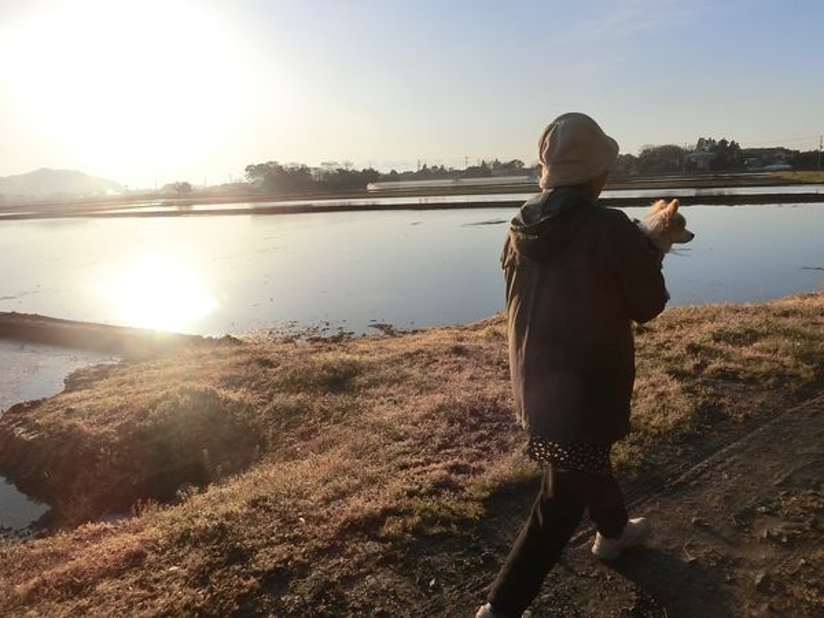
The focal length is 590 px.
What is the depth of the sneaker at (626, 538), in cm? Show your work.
Opposite edges: (590, 551), (650, 528)
Real size across the view ≈ 24.2 cm
Size in the image = √((650 - 590)² + (551 - 528)²) = 64 px
Distance = focal length · real size / size in the image = 590 · 24.2 / 64 = 223.1 cm
